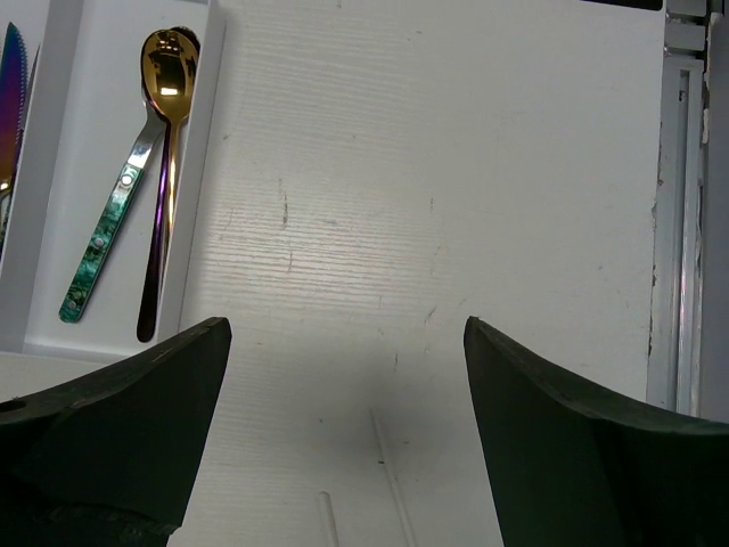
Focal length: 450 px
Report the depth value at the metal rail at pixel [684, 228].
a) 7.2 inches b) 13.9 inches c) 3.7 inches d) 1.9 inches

b)

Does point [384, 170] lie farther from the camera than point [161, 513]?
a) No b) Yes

b)

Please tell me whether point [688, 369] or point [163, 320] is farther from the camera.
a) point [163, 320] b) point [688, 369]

b)

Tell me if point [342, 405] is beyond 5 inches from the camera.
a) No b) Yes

b)

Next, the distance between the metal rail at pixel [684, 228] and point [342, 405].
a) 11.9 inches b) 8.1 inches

a)

